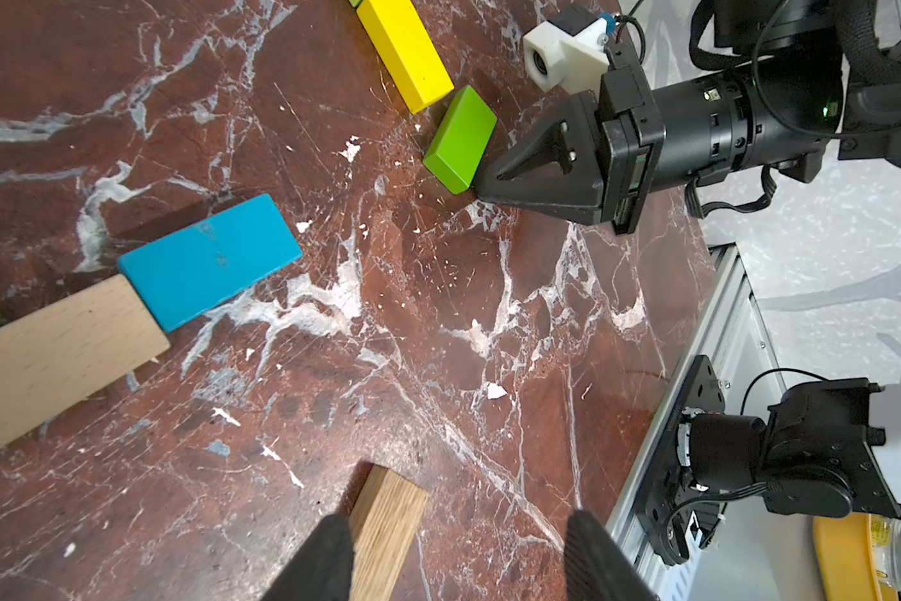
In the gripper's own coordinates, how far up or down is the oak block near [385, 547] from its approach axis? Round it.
down: 10 cm
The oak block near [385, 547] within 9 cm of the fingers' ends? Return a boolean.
false
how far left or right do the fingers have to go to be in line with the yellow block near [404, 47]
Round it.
left: 3 cm
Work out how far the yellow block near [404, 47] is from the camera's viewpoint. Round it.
about 25 cm
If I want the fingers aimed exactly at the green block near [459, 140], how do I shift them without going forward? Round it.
right: 0 cm; up: 4 cm
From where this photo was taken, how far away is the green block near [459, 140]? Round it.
about 27 cm
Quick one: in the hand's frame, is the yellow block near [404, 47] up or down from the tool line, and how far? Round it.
up: 9 cm
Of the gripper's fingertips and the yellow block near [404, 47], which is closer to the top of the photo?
the yellow block near [404, 47]
